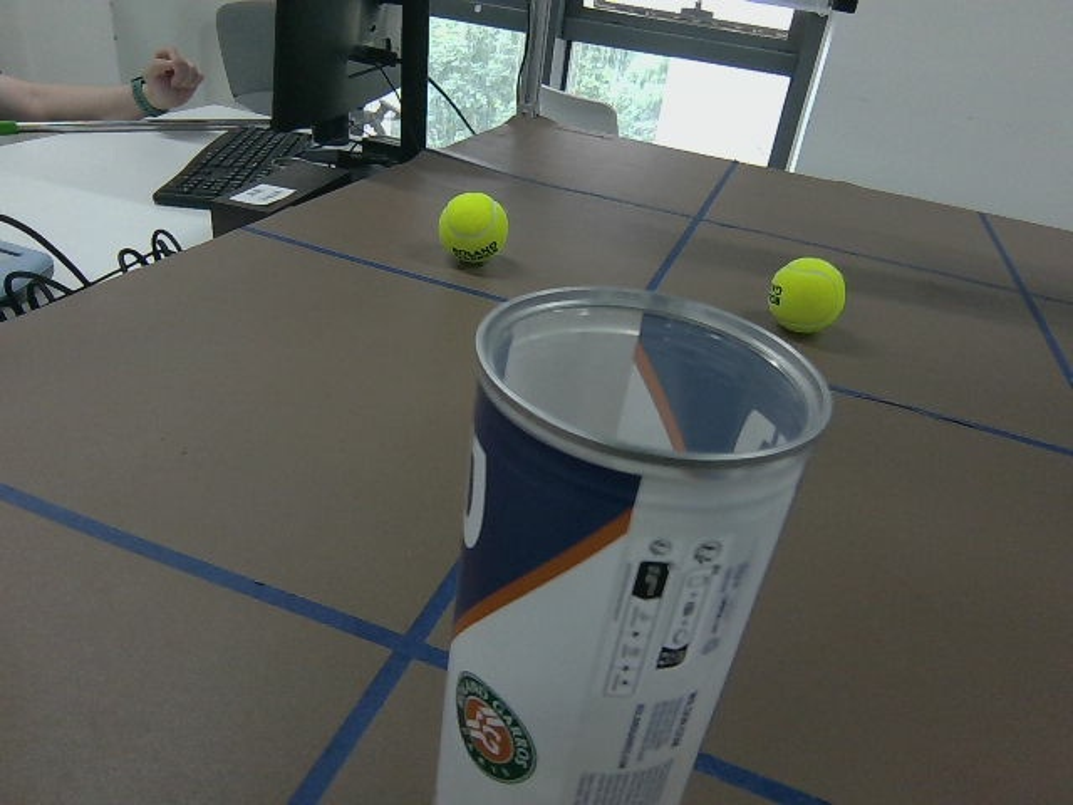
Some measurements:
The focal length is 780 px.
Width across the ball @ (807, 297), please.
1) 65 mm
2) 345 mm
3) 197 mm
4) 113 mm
1) 65 mm

